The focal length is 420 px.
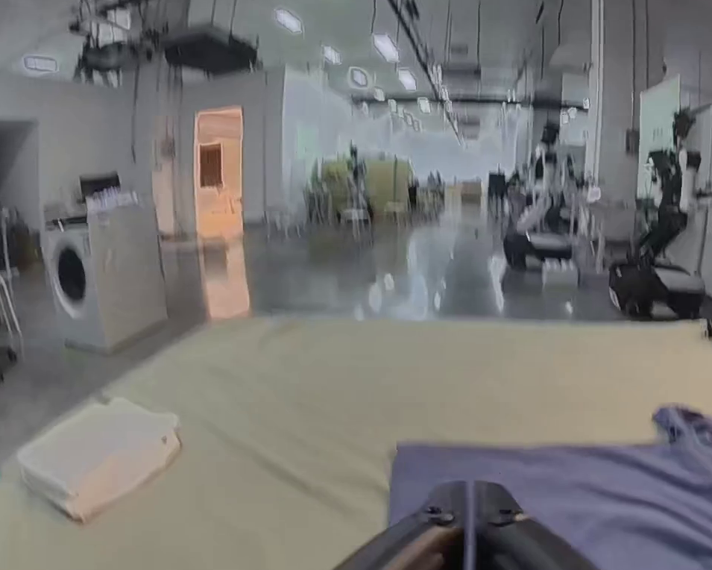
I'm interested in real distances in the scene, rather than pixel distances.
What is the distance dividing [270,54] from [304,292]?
223.22 inches

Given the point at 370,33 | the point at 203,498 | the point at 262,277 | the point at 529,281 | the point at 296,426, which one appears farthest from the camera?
the point at 370,33

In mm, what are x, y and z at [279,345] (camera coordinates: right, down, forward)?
(-204, 156, 1110)

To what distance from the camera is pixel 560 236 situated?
393.8cm

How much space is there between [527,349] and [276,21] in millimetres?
8018

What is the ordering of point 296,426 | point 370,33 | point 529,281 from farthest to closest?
point 370,33 → point 529,281 → point 296,426

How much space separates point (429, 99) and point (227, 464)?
7974 mm

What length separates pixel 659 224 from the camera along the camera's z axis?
2.39 m

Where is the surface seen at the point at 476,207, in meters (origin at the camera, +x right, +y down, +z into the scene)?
(2.099, -1.395, 7.211)

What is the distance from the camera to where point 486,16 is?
6.95m

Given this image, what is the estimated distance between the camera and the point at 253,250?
19.135 feet

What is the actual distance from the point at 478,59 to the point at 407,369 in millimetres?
8113

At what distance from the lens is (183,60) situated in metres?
6.41

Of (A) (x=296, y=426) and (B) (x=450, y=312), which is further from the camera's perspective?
(B) (x=450, y=312)

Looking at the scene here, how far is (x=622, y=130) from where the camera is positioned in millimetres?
5051

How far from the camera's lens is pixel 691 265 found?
10.062 ft

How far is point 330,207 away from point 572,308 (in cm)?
518.9

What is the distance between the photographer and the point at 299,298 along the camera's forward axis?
11.174 ft

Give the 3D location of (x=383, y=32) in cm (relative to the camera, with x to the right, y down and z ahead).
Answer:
(23.7, -451.7, 680.4)

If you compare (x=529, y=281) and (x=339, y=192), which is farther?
(x=339, y=192)

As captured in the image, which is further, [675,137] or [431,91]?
[431,91]

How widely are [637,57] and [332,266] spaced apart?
5.37 meters

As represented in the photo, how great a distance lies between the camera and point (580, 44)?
19.183 feet
